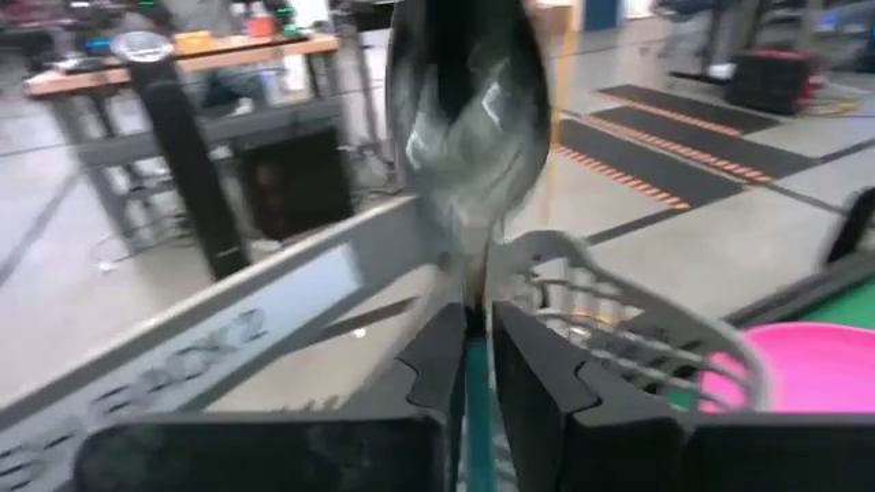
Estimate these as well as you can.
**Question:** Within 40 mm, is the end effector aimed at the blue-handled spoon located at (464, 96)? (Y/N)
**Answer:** N

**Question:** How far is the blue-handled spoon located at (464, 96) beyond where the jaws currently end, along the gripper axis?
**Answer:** 2 cm

